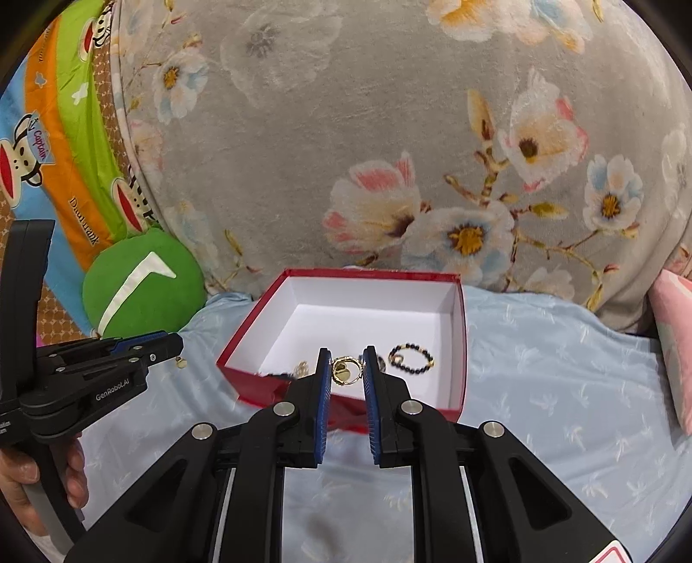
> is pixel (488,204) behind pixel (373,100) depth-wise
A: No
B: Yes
B
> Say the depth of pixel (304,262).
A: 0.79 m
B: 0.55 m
B
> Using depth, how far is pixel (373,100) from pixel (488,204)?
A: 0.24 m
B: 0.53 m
A
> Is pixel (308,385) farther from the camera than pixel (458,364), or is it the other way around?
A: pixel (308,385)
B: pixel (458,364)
B
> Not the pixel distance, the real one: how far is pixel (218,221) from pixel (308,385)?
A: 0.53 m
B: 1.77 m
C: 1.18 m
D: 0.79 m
A
